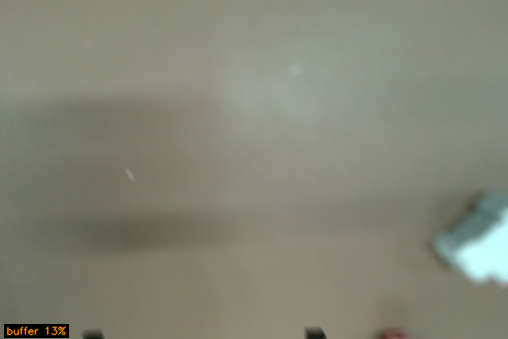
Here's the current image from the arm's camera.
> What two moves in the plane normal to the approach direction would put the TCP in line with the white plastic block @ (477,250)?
Right 0.237 m / up 0.010 m
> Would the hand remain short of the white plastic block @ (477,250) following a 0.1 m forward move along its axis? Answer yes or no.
Yes
